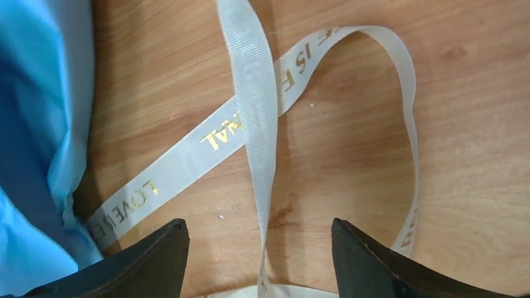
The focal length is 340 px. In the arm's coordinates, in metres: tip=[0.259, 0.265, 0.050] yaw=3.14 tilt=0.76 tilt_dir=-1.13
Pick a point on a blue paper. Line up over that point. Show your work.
Blue paper: pixel (14, 44)
Where the gripper would land: (277, 205)
Error right in the picture ≈ -0.138 m
Error up in the picture ≈ 0.089 m
Picture right, in the arm's axes = (cos(yaw), sin(yaw)) = (cos(3.14), sin(3.14)) = (-1.000, 0.002)
Picture up, in the arm's axes = (-sin(yaw), cos(yaw)) = (-0.002, -1.000)
Move = error right * picture right + error up * picture up = -0.138 * (-1.000, 0.002) + 0.089 * (-0.002, -1.000) = (0.138, -0.089) m
Target = tip + move = (0.259, 0.265) + (0.138, -0.089) = (0.397, 0.176) m
Length of the move = sqrt(0.138^2 + (-0.089)^2) = 0.164 m
Lined up before moving (within 0.02 m)? 0.164 >= 0.02, so no
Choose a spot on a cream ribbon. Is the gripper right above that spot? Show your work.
Cream ribbon: pixel (270, 84)
Where the gripper would land: (277, 205)
Error right in the picture ≈ -0.003 m
Error up in the picture ≈ 0.064 m
Picture right, in the arm's axes = (cos(yaw), sin(yaw)) = (cos(3.14), sin(3.14)) = (-1.000, 0.002)
Picture up, in the arm's axes = (-sin(yaw), cos(yaw)) = (-0.002, -1.000)
Move = error right * picture right + error up * picture up = -0.003 * (-1.000, 0.002) + 0.064 * (-0.002, -1.000) = (0.003, -0.064) m
Target = tip + move = (0.259, 0.265) + (0.003, -0.064) = (0.262, 0.201) m
Length of the move = sqrt(0.003^2 + (-0.064)^2) = 0.064 m
Lined up (within 0.02 m)? 0.064 >= 0.02, so no
